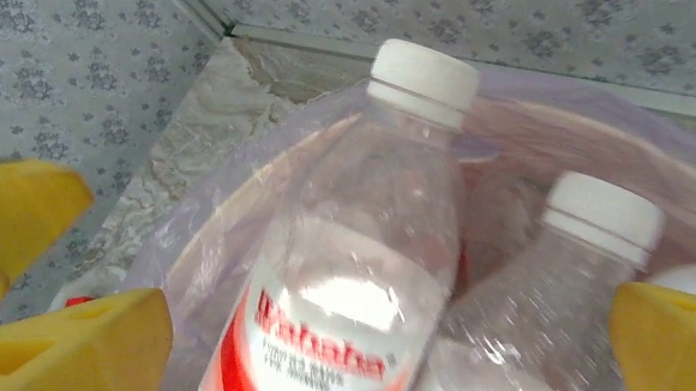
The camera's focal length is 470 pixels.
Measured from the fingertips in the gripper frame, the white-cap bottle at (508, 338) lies three centimetres right, four centimetres down and two centimetres forward.
